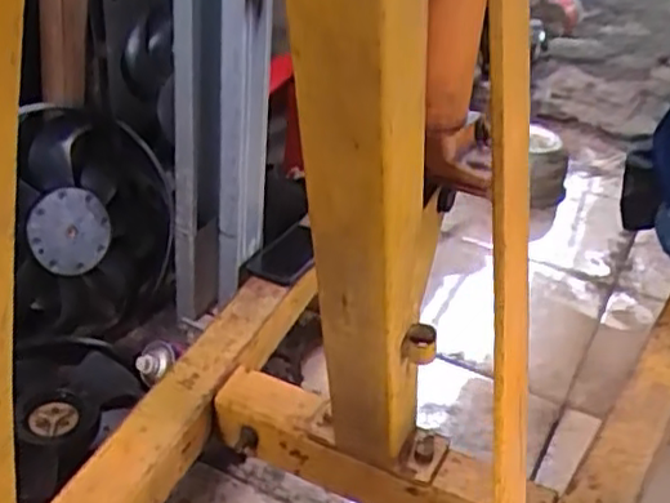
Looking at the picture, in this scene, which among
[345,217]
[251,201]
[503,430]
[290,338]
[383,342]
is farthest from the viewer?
[290,338]

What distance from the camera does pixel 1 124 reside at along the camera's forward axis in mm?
471

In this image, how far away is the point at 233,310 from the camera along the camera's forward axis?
40.03 inches

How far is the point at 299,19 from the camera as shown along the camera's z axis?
0.50 meters

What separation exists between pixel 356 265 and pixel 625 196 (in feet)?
2.27

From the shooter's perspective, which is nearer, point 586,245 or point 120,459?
point 120,459

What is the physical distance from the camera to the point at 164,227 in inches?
49.49

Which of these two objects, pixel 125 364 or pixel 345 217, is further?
pixel 125 364

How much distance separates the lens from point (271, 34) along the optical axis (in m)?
0.96

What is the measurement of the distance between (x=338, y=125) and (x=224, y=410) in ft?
1.52

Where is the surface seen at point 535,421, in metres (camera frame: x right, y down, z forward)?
(0.281, 0.237, 1.118)

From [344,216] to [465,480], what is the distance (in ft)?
1.28

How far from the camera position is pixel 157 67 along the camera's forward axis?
1153mm

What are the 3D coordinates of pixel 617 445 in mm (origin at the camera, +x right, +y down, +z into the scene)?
(315, 216, 889)

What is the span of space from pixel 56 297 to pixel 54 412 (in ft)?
0.59

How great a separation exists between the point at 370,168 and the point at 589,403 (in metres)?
0.79

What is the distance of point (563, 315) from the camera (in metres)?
1.32

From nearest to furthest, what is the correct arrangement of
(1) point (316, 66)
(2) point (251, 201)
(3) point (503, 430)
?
(3) point (503, 430), (1) point (316, 66), (2) point (251, 201)

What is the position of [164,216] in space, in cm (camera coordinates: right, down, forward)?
(-26.6, -5.5, 123.6)

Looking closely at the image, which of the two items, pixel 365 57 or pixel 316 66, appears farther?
pixel 316 66

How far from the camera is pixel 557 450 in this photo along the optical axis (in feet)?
3.63

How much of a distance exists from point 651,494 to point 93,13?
1.00m

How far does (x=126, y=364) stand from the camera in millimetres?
1068
